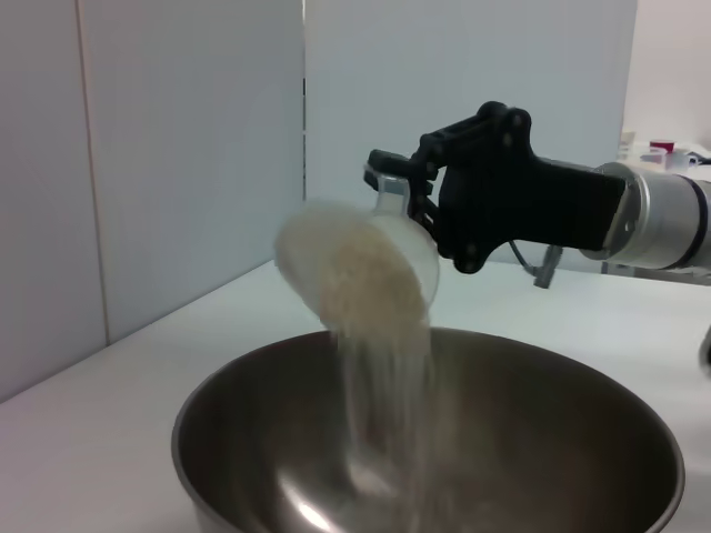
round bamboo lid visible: No
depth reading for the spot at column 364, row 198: 90.2 centimetres
